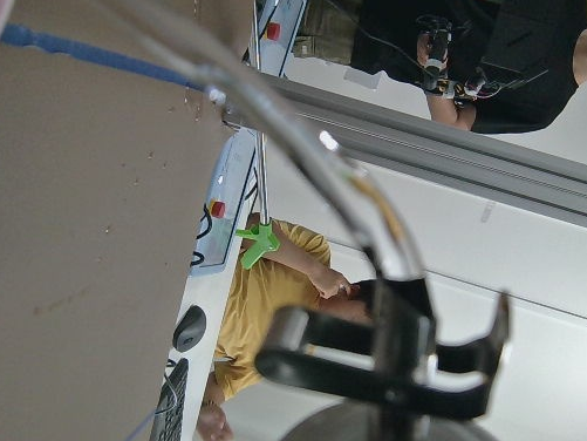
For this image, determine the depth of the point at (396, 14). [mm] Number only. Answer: 1433
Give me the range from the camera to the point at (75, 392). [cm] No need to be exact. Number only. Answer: 46
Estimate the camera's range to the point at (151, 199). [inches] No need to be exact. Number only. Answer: 19
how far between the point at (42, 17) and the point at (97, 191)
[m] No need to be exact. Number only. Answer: 0.14
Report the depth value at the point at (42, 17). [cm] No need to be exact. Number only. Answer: 29
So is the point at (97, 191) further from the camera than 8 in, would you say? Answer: yes
